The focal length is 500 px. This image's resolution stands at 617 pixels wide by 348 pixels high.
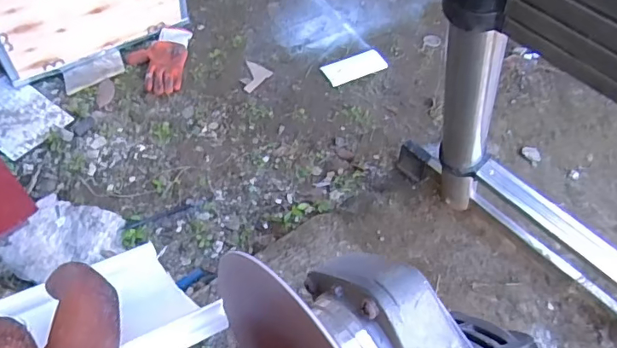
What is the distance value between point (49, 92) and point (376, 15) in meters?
0.86

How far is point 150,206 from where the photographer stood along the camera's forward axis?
101.3cm

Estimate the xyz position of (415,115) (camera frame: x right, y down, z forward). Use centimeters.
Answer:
(25.2, -13.8, 117.2)

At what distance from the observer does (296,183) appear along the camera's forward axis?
105.8cm

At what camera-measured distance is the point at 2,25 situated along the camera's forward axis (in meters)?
1.04

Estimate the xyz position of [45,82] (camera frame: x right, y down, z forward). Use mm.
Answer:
(-622, -217, 1176)

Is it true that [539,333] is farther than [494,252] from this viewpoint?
No

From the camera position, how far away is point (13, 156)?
105.3cm

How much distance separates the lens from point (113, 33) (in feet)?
4.01

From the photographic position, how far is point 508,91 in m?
1.22

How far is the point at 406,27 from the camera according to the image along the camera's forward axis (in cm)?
134.8

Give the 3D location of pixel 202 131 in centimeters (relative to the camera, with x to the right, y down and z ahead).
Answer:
(-24.1, -9.6, 113.1)

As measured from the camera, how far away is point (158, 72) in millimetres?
1207

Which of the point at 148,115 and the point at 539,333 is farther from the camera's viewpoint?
the point at 148,115

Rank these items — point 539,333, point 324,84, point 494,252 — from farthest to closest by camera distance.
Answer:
1. point 324,84
2. point 494,252
3. point 539,333

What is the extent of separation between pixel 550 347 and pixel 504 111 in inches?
21.85

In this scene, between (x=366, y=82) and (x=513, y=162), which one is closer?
(x=513, y=162)

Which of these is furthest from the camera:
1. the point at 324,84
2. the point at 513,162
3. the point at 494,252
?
the point at 324,84

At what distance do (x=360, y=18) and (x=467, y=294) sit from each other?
0.81 meters

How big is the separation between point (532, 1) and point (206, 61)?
935 millimetres

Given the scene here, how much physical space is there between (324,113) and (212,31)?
0.40m

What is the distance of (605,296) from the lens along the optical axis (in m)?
0.83

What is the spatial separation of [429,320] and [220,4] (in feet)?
4.41
